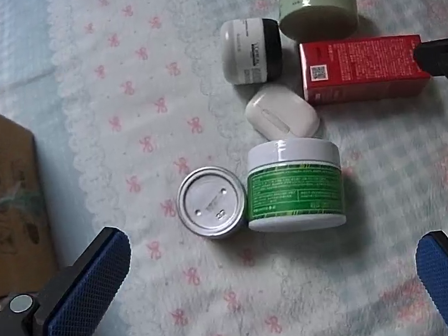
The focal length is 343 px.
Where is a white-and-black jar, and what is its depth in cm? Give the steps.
Position in the image: (249, 52)
Opposite edges: (248, 18), (253, 84)
Apparent size = √((253 - 248)² + (84 - 18)²) = 66 px
Physical size ≈ 5.4 cm
Distance from the camera = focal length × physical size / apparent size = 343 × 5.4 / 66 = 28.1 cm
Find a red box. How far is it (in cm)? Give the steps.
Position in the image: (364, 68)
Opposite edges: (362, 37), (367, 100)
Apparent size = √((367 - 362)² + (100 - 37)²) = 63 px
Physical size ≈ 5.2 cm
Distance from the camera = focal length × physical size / apparent size = 343 × 5.2 / 63 = 28.3 cm
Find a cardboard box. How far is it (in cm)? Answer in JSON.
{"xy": [14, 184], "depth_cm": 23.7}
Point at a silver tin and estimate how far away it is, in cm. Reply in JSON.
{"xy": [212, 203], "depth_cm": 24.1}
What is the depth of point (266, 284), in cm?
24.9
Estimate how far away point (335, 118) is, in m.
0.29
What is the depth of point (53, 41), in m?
0.32
